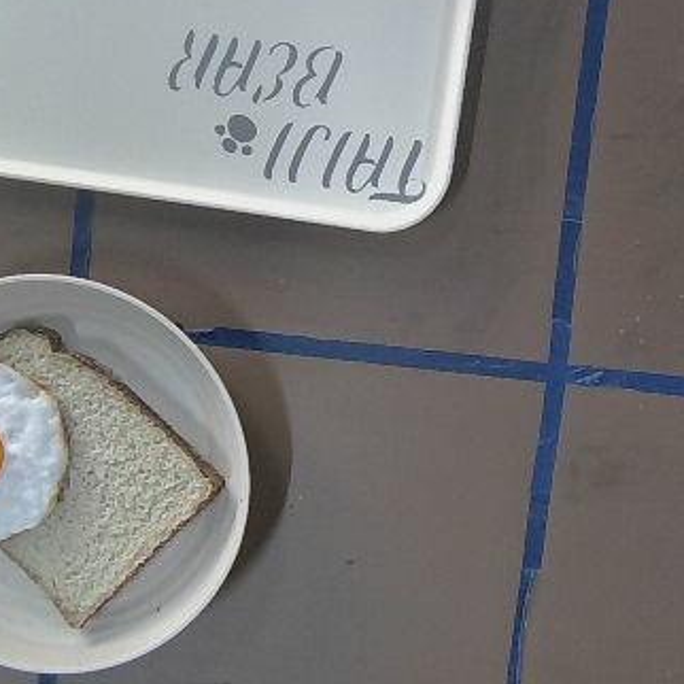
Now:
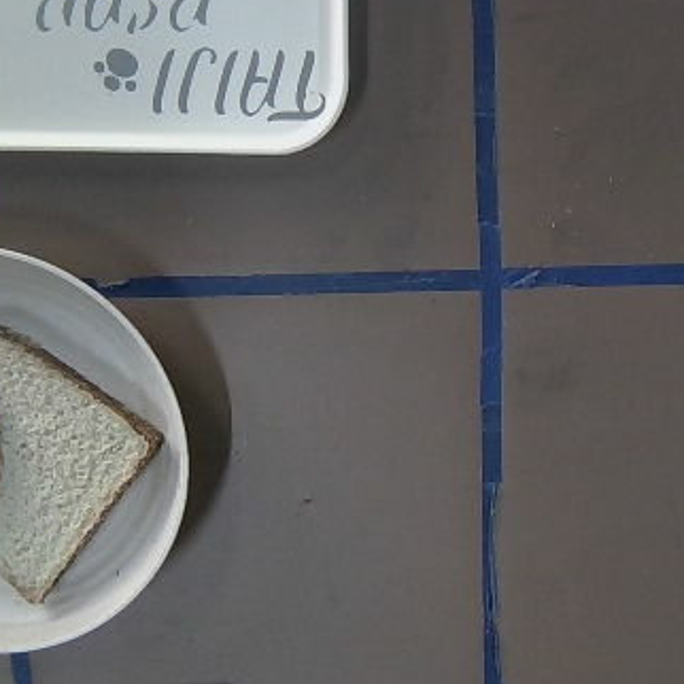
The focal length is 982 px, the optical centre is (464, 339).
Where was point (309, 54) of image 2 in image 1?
[417, 143]
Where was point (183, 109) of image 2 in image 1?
[292, 178]
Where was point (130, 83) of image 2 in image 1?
[246, 148]
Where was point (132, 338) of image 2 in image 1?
[212, 384]
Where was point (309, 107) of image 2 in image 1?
[409, 191]
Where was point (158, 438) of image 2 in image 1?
[219, 483]
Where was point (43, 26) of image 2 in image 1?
[174, 85]
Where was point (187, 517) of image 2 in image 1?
[237, 563]
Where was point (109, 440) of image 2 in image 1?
[174, 479]
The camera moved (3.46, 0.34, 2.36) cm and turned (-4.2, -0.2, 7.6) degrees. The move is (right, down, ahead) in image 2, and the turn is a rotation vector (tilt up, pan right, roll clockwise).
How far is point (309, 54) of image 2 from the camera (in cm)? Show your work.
Match in image 1: (417, 143)
Lens distortion: small
Without the rotation = (417, 143) rotated by (4.2, 0.2, -7.6) degrees = (389, 75)
Parallax in x = 389 − 309 = 80 px
Pixels from centre = 389 − 464 = -75 px
Depth = (focal length × move right − pixels from centre × move ahead) / parallax = (982 × 3.46 − (-75) × 2.36) / 80 = (3397.72 − (-177)) / 80 = 3574.72 / 80 = 44.7 cm
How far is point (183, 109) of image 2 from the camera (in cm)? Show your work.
Match in image 1: (292, 178)
Lens distortion: small
Without the rotation = (292, 178) rotated by (4.2, 0.2, -7.6) degrees = (268, 128)
Parallax in x = 268 − 183 = 85 px
Pixels from centre = 268 − 464 = -196 px
Depth = (focal length × move right − pixels from centre × move ahead) / parallax = (982 × 3.46 − (-196) × 2.36) / 85 = (3397.72 − (-462.56)) / 85 = 3860.28 / 85 = 45.4 cm
